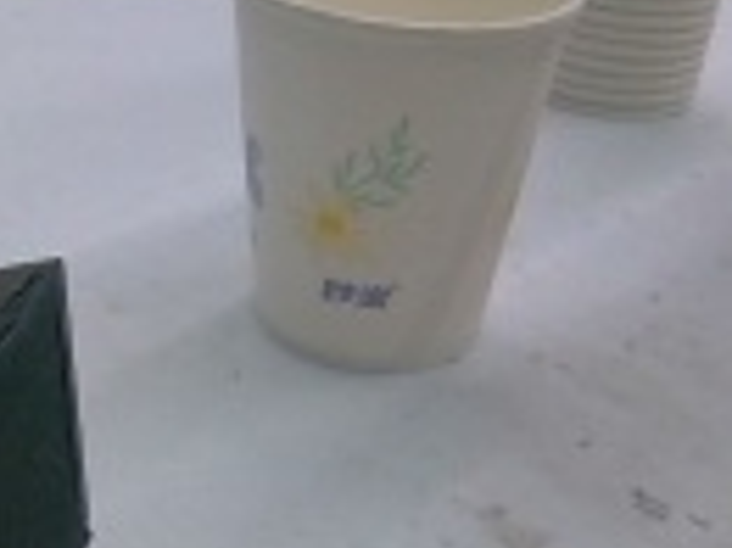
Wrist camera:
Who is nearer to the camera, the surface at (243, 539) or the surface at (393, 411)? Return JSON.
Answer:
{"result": "surface at (243, 539)"}
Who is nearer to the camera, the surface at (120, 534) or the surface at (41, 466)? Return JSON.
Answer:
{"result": "surface at (41, 466)"}
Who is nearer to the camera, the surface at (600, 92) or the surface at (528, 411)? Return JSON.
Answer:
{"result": "surface at (528, 411)"}
